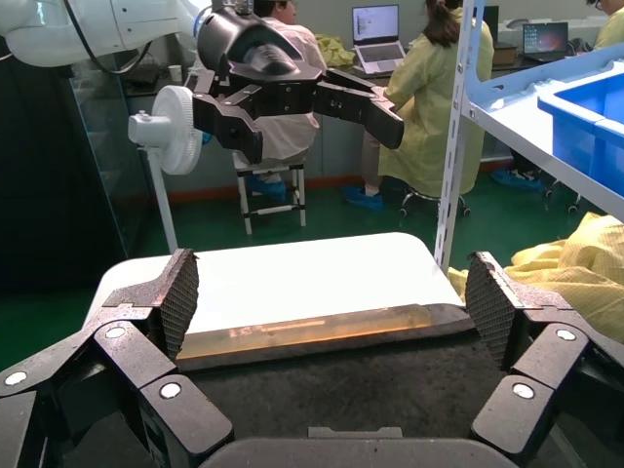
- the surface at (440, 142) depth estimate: 1.85 meters
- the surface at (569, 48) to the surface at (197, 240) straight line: 2.69 meters
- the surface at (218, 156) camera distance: 2.73 meters
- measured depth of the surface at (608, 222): 0.71 meters
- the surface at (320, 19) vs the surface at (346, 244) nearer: the surface at (346, 244)
